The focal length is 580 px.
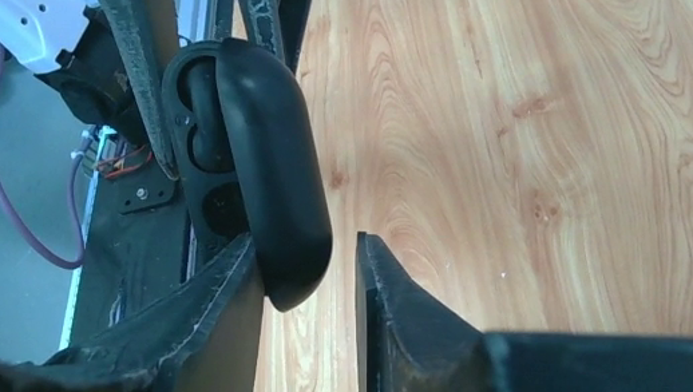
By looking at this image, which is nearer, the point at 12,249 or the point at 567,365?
the point at 567,365

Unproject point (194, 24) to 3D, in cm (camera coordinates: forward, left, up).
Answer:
(66.7, 18.0, 20.3)

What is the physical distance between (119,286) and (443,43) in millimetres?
374

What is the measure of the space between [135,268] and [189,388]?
1.646 feet

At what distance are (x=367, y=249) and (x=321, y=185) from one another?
2.0 cm

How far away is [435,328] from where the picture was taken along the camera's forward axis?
0.09m

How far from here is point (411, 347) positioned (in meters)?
0.08

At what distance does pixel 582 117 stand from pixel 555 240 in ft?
0.33

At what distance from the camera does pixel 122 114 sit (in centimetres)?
53.8

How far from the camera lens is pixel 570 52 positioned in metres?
0.47

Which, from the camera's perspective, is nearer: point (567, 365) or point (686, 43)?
point (567, 365)

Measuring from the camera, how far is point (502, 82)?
47.9 cm

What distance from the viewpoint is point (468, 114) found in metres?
0.48

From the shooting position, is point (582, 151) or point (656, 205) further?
point (582, 151)

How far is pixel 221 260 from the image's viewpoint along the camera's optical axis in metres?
0.12

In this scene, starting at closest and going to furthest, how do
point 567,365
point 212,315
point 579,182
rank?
point 567,365 < point 212,315 < point 579,182

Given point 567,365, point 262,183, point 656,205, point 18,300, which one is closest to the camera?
point 567,365

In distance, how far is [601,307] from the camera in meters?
0.38

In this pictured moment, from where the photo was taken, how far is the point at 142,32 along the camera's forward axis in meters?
0.14

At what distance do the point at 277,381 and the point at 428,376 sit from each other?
0.42m

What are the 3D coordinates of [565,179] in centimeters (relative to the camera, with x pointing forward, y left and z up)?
(42.3, -15.9, 1.2)

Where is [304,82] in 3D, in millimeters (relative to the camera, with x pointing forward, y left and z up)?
(562, 42, 112)
